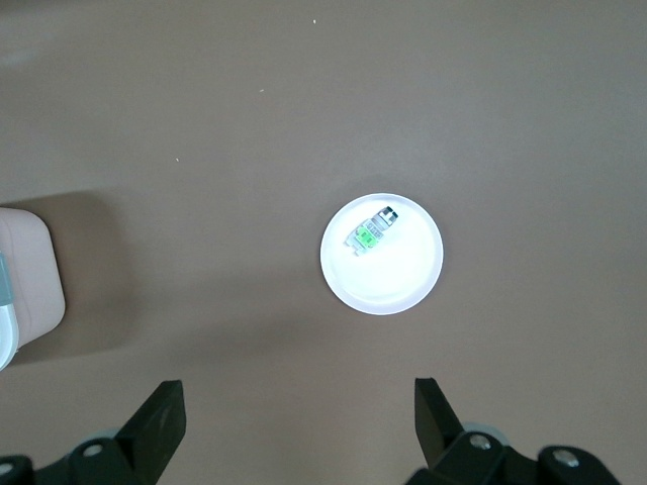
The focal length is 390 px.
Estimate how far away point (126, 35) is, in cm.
58.8
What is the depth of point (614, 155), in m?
0.58
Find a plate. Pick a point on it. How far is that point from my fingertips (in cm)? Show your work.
Where the fingertips would meet: at (300, 386), depth ≈ 16.4 cm
Plate: at (387, 280), depth ≈ 60.5 cm
Ahead = object depth - fingertip depth = 60.5 - 16.4 = 44.1 cm
Right of the fingertips ≈ 10.6 cm
Down from the fingertips ≈ -0.4 cm
Distance = √(ahead² + right² + down²) = √(44.1² + 10.6² + (-0.4)²) = 45.4 cm
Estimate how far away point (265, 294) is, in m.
0.61
